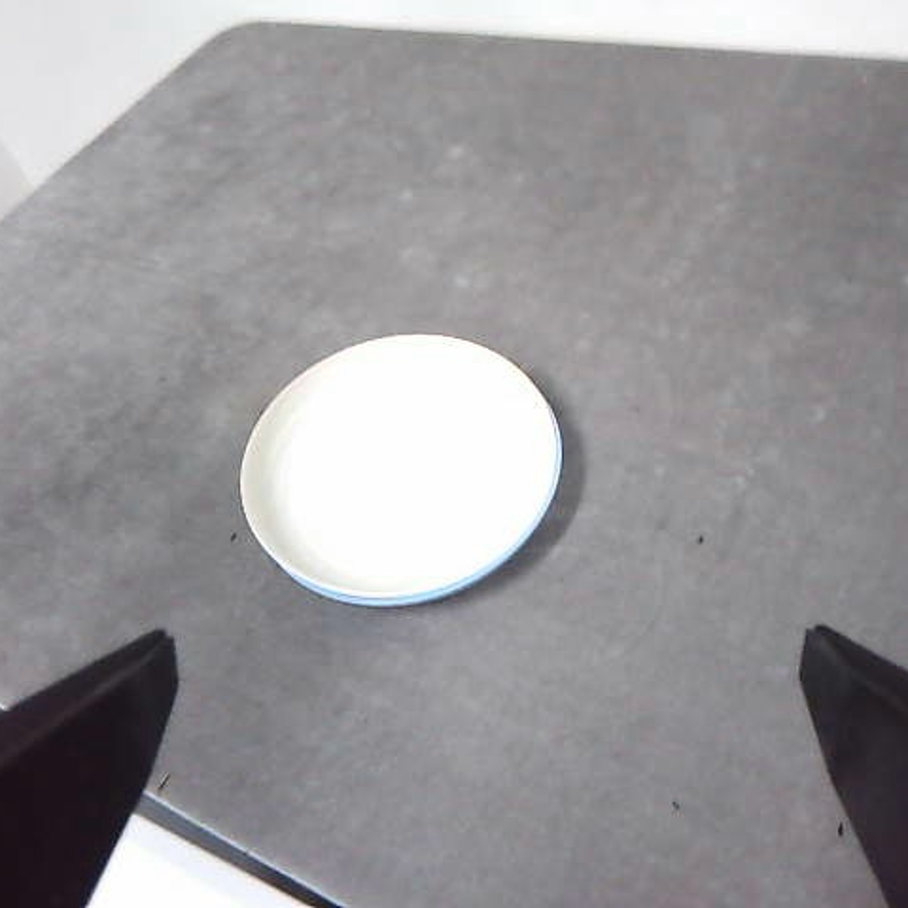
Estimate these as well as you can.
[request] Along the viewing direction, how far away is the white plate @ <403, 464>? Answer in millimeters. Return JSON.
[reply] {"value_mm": 558}
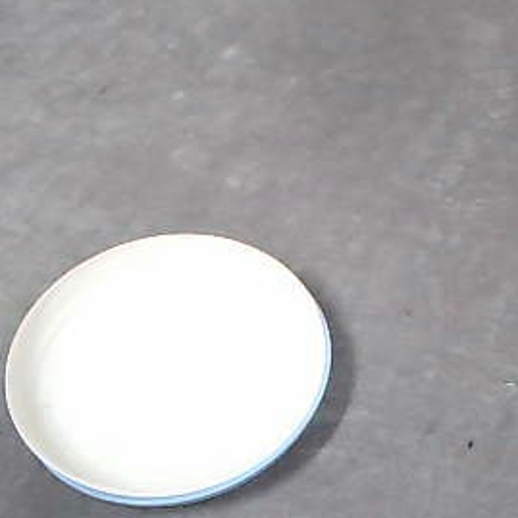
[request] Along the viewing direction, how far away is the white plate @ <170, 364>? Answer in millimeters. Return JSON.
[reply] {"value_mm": 560}
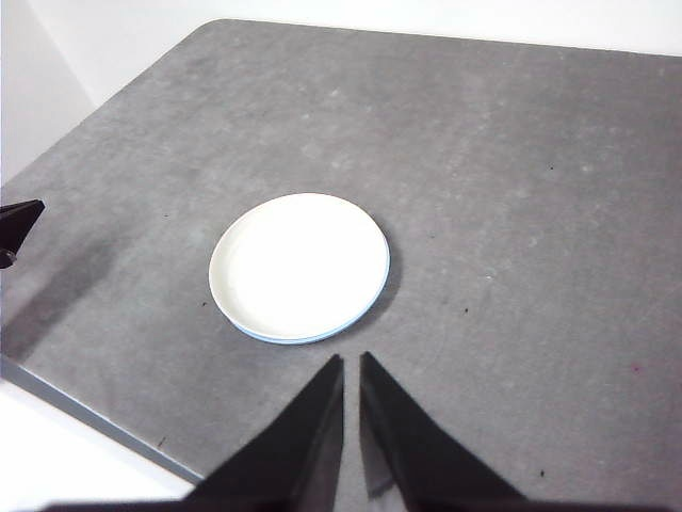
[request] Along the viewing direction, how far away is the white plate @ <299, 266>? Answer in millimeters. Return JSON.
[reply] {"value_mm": 560}
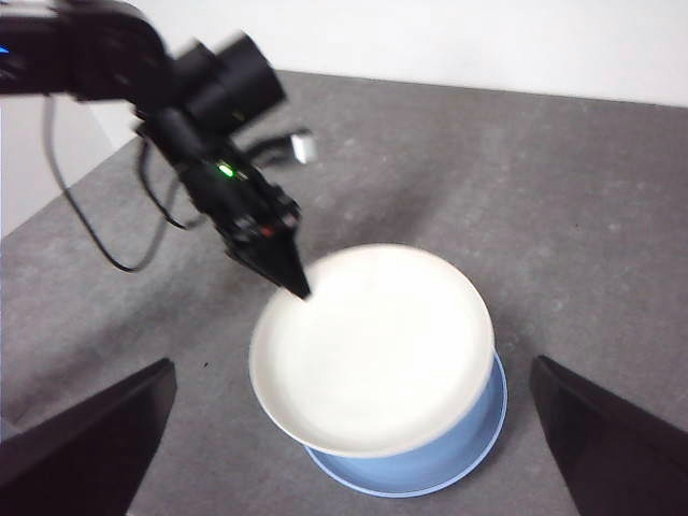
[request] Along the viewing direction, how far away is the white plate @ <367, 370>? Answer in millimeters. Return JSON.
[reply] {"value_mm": 393}
